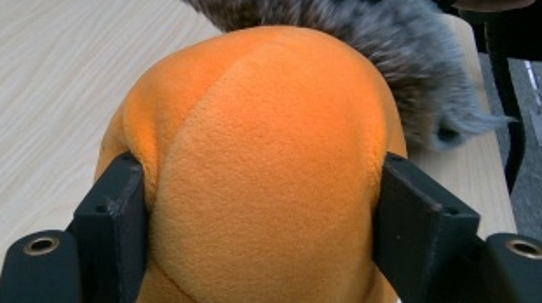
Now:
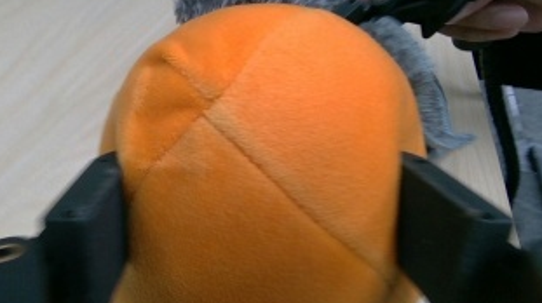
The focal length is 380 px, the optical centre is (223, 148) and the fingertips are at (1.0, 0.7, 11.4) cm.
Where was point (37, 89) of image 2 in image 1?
[53, 99]
